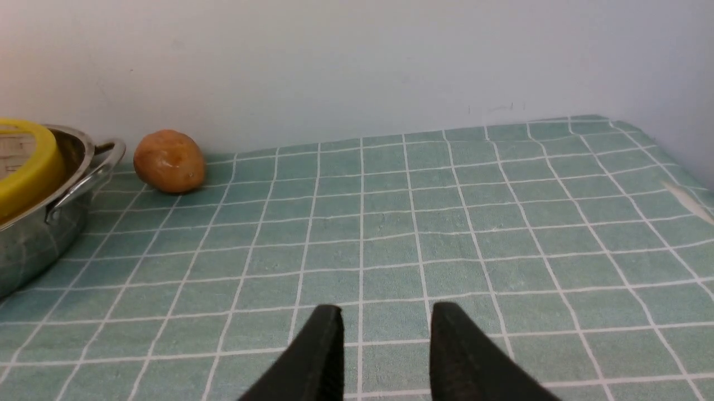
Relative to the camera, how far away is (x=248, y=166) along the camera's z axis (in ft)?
1.857

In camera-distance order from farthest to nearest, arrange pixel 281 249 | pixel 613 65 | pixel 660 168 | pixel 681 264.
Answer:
1. pixel 613 65
2. pixel 660 168
3. pixel 281 249
4. pixel 681 264

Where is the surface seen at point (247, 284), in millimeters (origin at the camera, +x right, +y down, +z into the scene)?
(-93, 58, 393)

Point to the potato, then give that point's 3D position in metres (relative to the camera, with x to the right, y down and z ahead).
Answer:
(169, 161), at (-0.193, -0.047, 0.496)

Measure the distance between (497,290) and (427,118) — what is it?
0.885 ft

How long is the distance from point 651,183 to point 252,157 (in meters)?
0.407

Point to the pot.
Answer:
[33,234]

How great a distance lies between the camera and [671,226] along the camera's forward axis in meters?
0.401

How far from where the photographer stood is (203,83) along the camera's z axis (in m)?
0.545

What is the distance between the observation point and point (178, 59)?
530 millimetres

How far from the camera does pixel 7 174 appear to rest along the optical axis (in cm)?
47.3

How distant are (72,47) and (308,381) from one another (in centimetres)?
56.3

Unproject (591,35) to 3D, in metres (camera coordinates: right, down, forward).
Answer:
(0.230, -0.179, 0.522)

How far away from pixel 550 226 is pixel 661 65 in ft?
0.867

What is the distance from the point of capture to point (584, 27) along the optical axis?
0.517 meters

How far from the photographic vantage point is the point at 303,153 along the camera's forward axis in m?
0.573

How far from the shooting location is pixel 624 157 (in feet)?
1.644

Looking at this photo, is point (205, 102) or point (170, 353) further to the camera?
point (205, 102)

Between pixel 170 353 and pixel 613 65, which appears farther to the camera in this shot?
pixel 613 65
